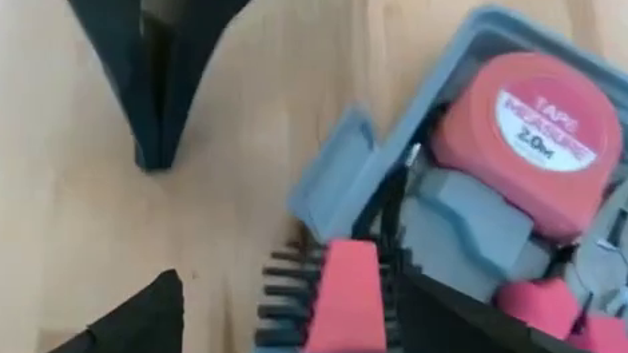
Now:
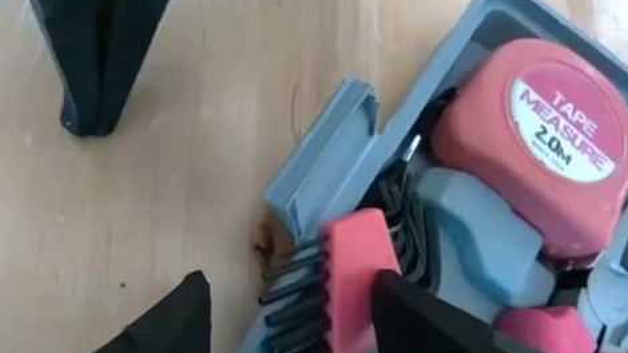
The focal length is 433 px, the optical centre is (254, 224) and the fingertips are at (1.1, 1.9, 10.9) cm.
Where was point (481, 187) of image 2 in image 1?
[475, 183]
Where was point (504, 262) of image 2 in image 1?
[497, 244]
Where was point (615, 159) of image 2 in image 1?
[595, 150]
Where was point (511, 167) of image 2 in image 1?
[496, 166]
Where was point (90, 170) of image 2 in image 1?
[161, 194]
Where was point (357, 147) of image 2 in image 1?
[359, 163]
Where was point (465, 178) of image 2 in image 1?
[460, 176]
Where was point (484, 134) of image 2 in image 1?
[472, 140]
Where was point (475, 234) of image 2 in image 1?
[470, 223]
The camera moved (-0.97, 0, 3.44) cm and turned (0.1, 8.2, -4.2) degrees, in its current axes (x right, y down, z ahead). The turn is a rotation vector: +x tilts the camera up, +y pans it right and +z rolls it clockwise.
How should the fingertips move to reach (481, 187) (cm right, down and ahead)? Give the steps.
Same point in image 1: (475, 183)
Lens distortion: small
With the camera's turn undone = (475, 183) rotated by (-0.1, -8.2, 4.2) degrees = (404, 199)
Shift in x = 404 - 481 = -77 px
Pixels from centre = 404 - 254 = 150 px
Depth = (focal length * move right - pixels from centre * move ahead) / shift = (433 * (-0.97) - 150 * 3.44) / (-77) = (-420.01 - 516) / (-77) = -936.01 / (-77) = 12.2 cm
Right of the camera = (x - centre x) * depth / focal length = (481 - 254) * 12.2 / 433 = 6.4 cm
Down from the camera = (y - centre y) * depth / focal length = (187 - 224) * 12.2 / 433 = -1.0 cm
Offset = (right, down, depth) - fingertips = (6.4, -1.0, 12.2) - (1.1, 1.9, 10.9) = (5.3, -2.9, 1.3) cm
Would closing now pinch that exact spot? no
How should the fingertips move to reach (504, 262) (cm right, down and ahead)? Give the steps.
Same point in image 1: (497, 244)
Lens distortion: small
With the camera's turn undone = (497, 244) rotated by (-0.1, -8.2, 4.2) degrees = (419, 258)
Shift in x = 419 - 504 = -85 px
Pixels from centre = 419 - 254 = 165 px
Depth = (focal length * move right - pixels from centre * move ahead) / shift = (433 * (-0.97) - 165 * 3.44) / (-85) = (-420.01 - 567.6) / (-85) = -987.61 / (-85) = 11.6 cm
Right of the camera = (x - centre x) * depth / focal length = (504 - 254) * 11.6 / 433 = 6.7 cm
Down from the camera = (y - centre y) * depth / focal length = (262 - 224) * 11.6 / 433 = 1.0 cm
Offset = (right, down, depth) - fingertips = (6.7, 1.0, 11.6) - (1.1, 1.9, 10.9) = (5.6, -0.9, 0.7) cm
Would closing now pinch that exact spot? no
